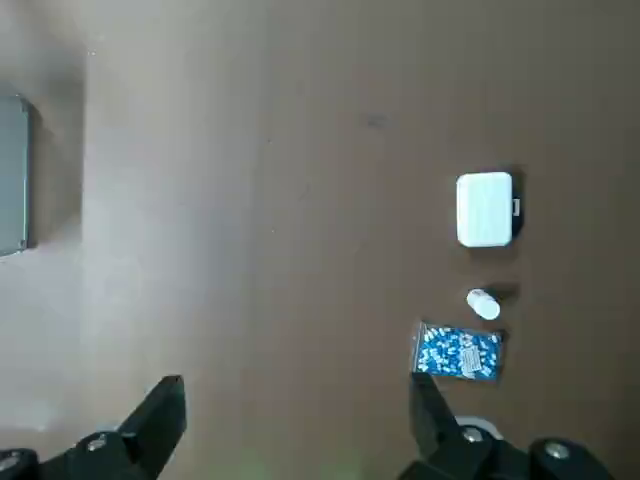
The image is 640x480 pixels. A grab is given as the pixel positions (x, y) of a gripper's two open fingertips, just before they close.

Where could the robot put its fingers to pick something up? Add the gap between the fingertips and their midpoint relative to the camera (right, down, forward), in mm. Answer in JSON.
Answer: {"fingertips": [[470, 315], [494, 290]], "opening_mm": 51, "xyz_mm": [245, 94, 589]}

